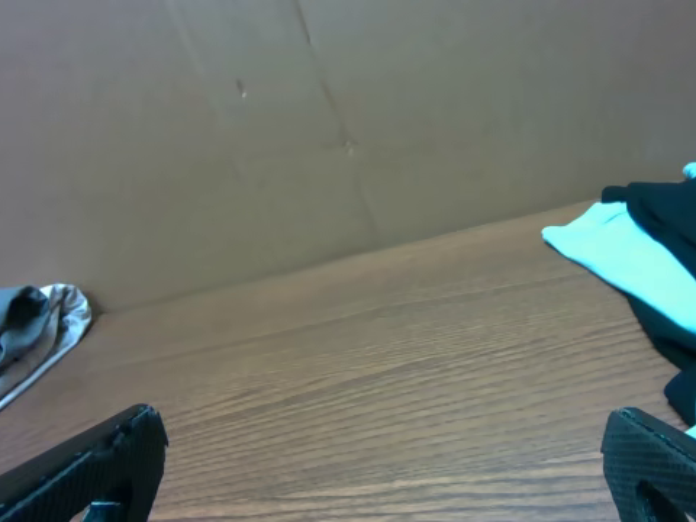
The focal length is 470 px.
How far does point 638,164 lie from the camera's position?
565 mm

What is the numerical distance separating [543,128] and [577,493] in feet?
1.445

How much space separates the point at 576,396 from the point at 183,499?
0.295 meters

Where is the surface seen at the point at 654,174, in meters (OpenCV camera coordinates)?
(0.391, -0.110, 0.568)

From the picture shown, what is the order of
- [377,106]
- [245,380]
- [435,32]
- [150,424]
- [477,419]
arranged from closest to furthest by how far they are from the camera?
[150,424]
[477,419]
[245,380]
[435,32]
[377,106]

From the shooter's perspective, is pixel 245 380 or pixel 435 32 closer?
pixel 245 380

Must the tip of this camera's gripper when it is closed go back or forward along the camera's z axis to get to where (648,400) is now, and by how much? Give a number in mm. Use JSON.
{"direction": "forward", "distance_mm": 197}

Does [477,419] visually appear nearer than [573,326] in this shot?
Yes

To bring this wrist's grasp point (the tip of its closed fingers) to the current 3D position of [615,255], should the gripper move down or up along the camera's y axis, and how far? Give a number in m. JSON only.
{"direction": "up", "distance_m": 0.039}

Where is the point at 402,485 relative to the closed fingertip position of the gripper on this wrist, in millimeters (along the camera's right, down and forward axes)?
(29, 111, 208)

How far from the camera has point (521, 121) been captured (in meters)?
0.562

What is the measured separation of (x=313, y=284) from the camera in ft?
2.028

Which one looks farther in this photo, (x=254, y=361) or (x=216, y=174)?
(x=216, y=174)

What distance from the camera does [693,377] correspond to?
10.39 inches

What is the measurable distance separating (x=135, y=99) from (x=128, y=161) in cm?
8.5

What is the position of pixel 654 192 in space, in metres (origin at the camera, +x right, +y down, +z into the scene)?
(0.333, -0.075, 0.484)

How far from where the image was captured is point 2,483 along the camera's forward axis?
6.5 cm

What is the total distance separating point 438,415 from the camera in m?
0.345

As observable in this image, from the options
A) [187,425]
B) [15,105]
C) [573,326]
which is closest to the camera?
[573,326]

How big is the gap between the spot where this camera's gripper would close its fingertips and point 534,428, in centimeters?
25.2

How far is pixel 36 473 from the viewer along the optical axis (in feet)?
0.221

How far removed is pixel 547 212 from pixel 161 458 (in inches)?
22.58

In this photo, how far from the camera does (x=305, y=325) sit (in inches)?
20.89

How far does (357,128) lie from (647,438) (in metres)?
0.554

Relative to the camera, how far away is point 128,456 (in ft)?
0.279

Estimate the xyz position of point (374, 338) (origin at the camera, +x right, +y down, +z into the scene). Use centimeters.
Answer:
(2.7, 7.6, 46.2)

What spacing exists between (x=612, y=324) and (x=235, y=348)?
382 millimetres
